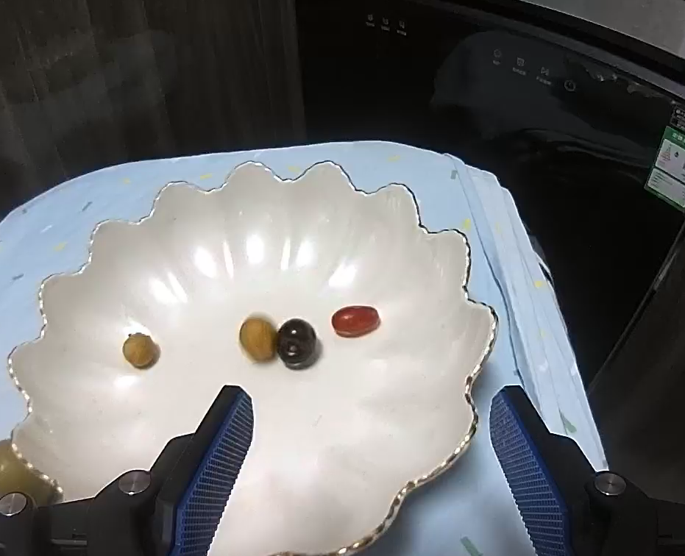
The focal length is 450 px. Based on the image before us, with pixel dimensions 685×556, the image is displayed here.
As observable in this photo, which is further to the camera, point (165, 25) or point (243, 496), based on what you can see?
point (165, 25)

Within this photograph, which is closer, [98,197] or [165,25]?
[98,197]

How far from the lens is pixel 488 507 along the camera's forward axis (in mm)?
213

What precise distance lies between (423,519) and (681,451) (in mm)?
425

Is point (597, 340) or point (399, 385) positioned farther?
point (597, 340)

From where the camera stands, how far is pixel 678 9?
22.1 cm

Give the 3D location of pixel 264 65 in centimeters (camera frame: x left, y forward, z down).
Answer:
(13.3, 68.5, -34.9)

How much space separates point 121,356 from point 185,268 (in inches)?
3.35

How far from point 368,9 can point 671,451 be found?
0.676m

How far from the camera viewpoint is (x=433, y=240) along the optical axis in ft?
0.906

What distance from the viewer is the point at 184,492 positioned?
7.5 centimetres

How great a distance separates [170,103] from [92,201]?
0.824 feet

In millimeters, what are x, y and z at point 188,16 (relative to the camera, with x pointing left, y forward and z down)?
(230, 554, -377)

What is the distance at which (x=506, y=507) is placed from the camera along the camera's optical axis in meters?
0.211

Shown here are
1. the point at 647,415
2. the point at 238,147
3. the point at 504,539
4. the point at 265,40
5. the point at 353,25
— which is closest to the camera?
the point at 504,539

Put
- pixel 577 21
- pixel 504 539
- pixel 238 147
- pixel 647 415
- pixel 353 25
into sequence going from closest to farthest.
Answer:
pixel 504 539 → pixel 577 21 → pixel 647 415 → pixel 353 25 → pixel 238 147

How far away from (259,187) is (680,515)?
1.082 feet

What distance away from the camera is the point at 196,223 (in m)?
0.338

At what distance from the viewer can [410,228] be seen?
29.3 cm

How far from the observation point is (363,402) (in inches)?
10.31

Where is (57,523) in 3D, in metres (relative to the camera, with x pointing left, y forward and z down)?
(0.056, 0.065, 0.047)

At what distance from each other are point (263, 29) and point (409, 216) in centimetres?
52.7

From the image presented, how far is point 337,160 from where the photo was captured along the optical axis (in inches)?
17.95
